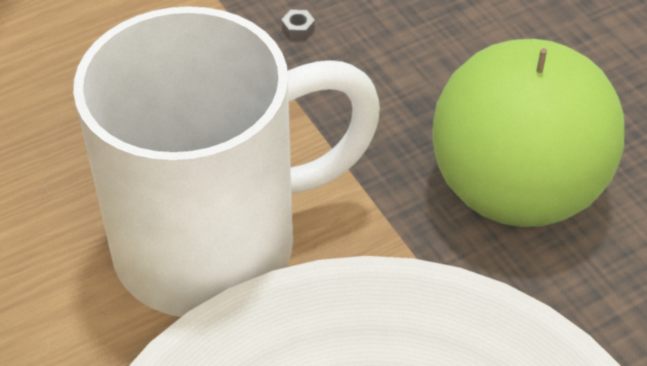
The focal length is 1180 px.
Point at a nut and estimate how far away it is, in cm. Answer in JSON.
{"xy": [295, 20], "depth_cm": 53.9}
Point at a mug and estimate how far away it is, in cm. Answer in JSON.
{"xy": [217, 192], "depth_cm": 38.6}
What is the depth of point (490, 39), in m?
0.54
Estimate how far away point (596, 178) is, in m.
0.43
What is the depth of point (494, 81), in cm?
42.8
